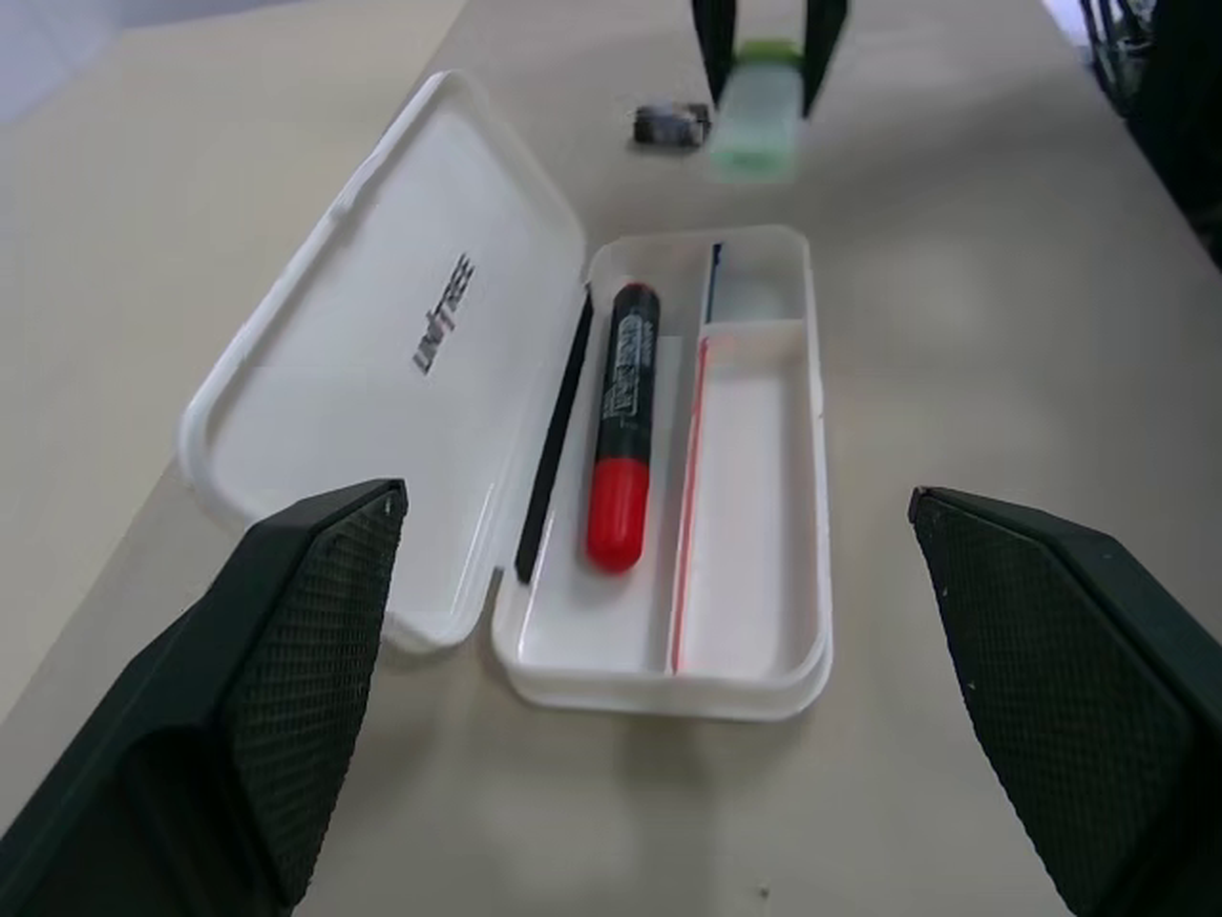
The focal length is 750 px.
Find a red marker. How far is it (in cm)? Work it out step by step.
Location: (625, 421)
Edges: (601, 425), (650, 430)
Apparent size = √((650 − 601)² + (430 − 425)²) = 49 px
Actual size ≈ 1.6 cm
Distance = focal length × actual size ÷ apparent size = 750 × 1.6 ÷ 49 = 24.5 cm
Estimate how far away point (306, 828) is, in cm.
7.0
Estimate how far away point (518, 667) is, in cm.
19.6
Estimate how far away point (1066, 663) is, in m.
0.070
